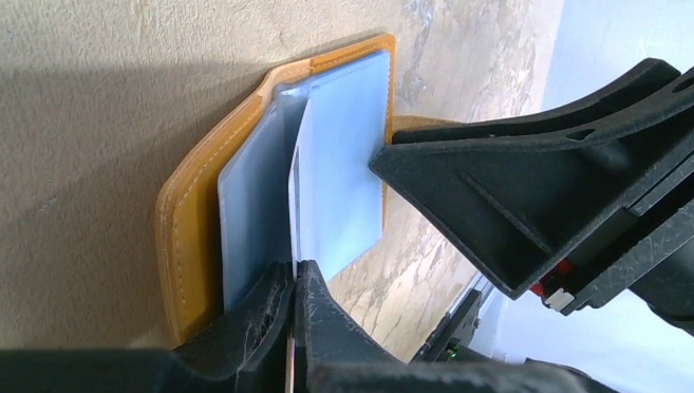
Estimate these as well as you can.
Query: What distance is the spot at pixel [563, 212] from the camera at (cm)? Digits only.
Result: 17.7
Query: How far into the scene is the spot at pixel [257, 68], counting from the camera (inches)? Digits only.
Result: 5.5
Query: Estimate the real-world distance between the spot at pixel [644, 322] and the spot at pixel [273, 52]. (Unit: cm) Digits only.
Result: 65.7
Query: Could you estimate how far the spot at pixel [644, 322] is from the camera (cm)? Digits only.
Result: 61.2
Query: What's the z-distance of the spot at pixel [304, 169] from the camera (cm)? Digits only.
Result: 16.0
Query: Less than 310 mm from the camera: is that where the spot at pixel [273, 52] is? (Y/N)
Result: Y
